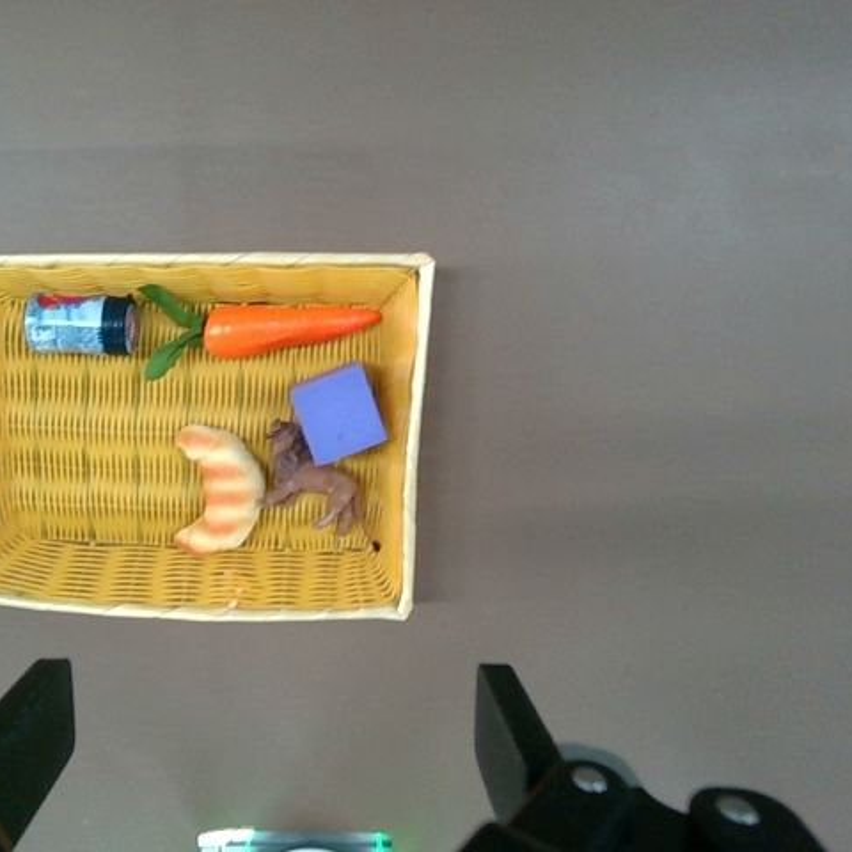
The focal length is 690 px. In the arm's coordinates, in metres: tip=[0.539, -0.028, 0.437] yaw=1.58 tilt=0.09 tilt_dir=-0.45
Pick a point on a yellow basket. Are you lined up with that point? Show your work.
Yellow basket: at (173, 265)
Spot straight below the gripper: (327, 413)
Gap right in the picture: about -0.111 m
Gap up in the picture: about 0.113 m
Picture right, in the arm's axes = (cos(yaw), sin(yaw)) = (cos(1.58), sin(1.58)) = (-0.009, 1.000)
Picture up, in the arm's axes = (-sin(yaw), cos(yaw)) = (-1.000, -0.009)
Move = gap right * picture right + gap up * picture up = -0.111 * (-0.009, 1.000) + 0.113 * (-1.000, -0.009) = (-0.112, -0.112) m
Goal = tip + move = (0.539, -0.028) + (-0.112, -0.112) = (0.427, -0.140) m
Distance to move = sqrt((-0.112)^2 + (-0.112)^2) = 0.158 m
Lined up (within 0.02 m)? 0.158 >= 0.02, so no
